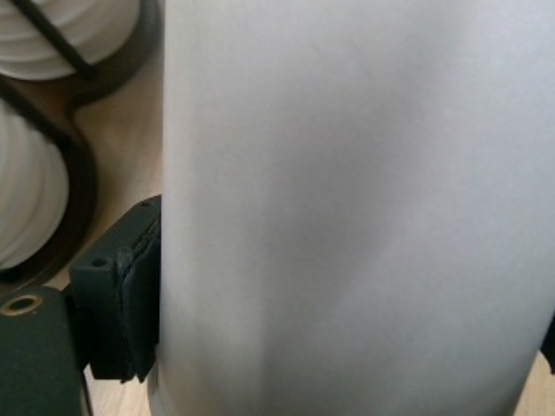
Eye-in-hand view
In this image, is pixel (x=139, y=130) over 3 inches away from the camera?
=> yes
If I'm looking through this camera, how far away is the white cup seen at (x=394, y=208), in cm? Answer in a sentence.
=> The white cup seen at (x=394, y=208) lies at roughly 4.3 centimetres from the camera.
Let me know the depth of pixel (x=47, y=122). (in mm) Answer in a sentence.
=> Relative to the camera, pixel (x=47, y=122) sits at a depth of 168 millimetres.
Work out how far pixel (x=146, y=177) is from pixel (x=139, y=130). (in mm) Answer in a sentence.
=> The estimated distance from pixel (x=139, y=130) to pixel (x=146, y=177) is 26 millimetres.
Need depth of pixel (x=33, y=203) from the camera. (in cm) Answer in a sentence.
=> The range from the camera to pixel (x=33, y=203) is 15.4 centimetres.
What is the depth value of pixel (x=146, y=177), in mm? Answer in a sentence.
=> Pixel (x=146, y=177) appears at a camera distance of 194 millimetres.
